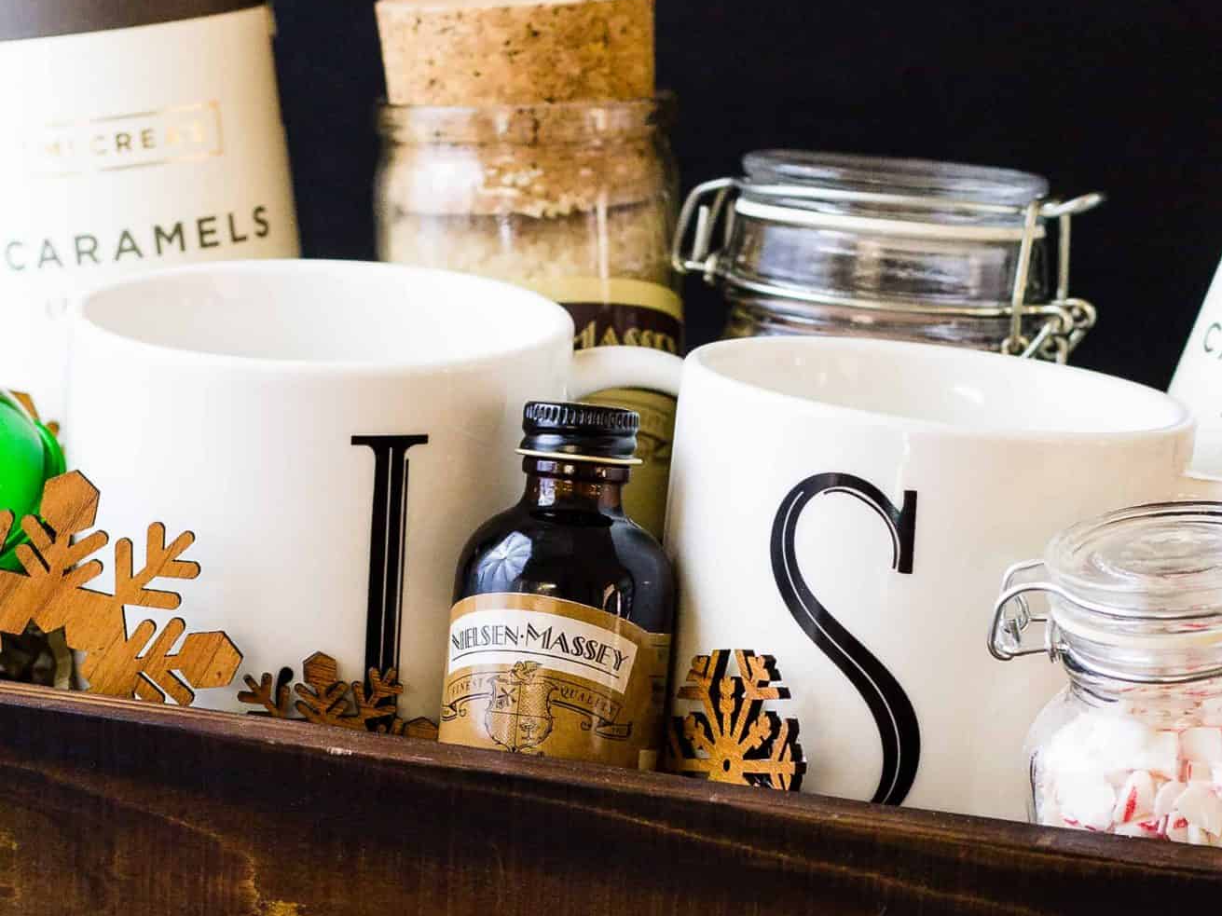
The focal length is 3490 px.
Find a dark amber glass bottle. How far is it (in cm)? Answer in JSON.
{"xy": [564, 603], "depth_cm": 59.7}
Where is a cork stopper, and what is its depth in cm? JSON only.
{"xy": [521, 45], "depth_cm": 70.4}
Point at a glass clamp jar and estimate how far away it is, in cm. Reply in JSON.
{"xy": [1199, 679], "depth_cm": 57.7}
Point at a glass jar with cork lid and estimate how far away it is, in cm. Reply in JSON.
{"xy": [542, 169], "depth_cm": 70.6}
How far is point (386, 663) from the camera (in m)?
0.625
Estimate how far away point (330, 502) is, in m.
0.612
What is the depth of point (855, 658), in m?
0.602
